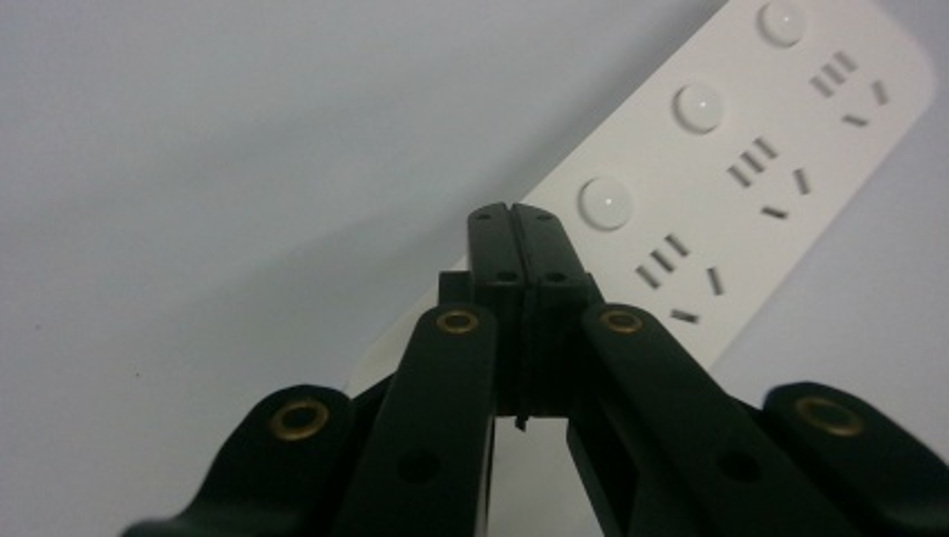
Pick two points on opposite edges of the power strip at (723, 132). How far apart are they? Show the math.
Real size ≈ 6.6 cm
Edge pixels: (661, 70), (821, 230)
Apparent size = sqrt((821 - 661)^2 + (230 - 70)^2) = 226 px
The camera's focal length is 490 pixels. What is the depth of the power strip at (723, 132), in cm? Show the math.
Depth = focal length * real size / apparent size = 490 * 6.6 / 226 = 14.3 cm
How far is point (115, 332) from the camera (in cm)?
14.3
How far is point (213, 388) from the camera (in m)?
0.14
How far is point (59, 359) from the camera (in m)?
0.14
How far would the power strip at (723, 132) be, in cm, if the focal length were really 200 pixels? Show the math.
Depth = focal length * real size / apparent size = 200 * 6.6 / 226 = 5.8 cm
